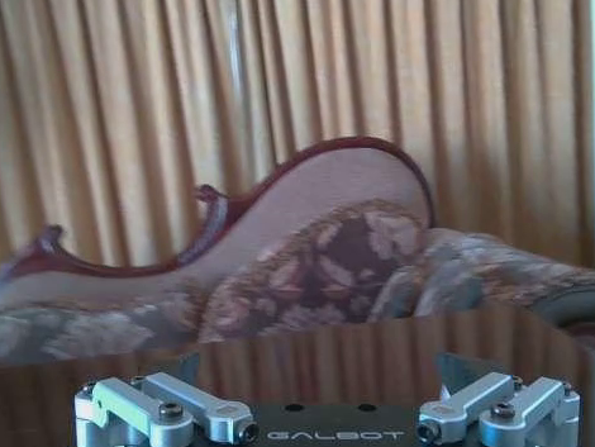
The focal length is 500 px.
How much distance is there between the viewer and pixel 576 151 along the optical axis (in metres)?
2.361

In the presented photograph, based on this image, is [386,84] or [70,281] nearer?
[70,281]

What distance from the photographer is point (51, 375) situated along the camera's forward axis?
558mm

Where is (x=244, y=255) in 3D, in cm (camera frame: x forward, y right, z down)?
(171.5, -18.2, 11.1)

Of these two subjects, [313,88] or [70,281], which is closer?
[70,281]

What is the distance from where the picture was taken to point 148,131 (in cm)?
223.3

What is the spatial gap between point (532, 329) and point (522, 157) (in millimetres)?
2069

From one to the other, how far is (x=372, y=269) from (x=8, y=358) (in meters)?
1.114

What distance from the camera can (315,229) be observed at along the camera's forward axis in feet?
5.033

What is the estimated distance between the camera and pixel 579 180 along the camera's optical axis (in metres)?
2.376

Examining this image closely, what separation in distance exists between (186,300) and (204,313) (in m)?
0.070

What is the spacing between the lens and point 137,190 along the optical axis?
2.251 m

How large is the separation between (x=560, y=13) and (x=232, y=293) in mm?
1992

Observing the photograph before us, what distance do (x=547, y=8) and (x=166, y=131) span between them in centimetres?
182.9

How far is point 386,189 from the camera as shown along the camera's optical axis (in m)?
1.711

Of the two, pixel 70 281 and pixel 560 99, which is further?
pixel 560 99

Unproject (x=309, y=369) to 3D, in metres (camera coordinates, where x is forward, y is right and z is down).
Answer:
(0.506, 0.012, 0.151)

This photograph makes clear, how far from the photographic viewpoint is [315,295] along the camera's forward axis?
149.8cm

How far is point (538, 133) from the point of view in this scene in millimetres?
2379

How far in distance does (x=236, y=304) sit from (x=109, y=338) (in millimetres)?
406

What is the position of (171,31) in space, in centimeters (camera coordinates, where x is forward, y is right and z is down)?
(219.2, -55.0, -84.0)
